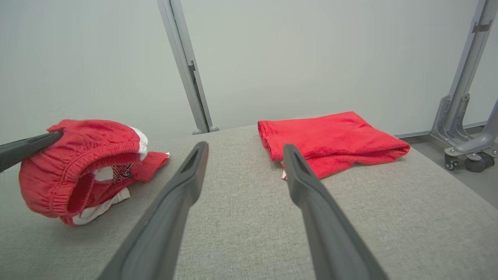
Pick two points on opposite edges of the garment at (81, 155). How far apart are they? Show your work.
True size ~ 12.6 cm
Edges: (60, 122), (111, 200)
Size in pixels = sqrt((111 - 60)**2 + (200 - 122)**2) = 93 px
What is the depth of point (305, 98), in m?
0.721
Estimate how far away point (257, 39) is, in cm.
61.3
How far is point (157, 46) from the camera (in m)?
0.604
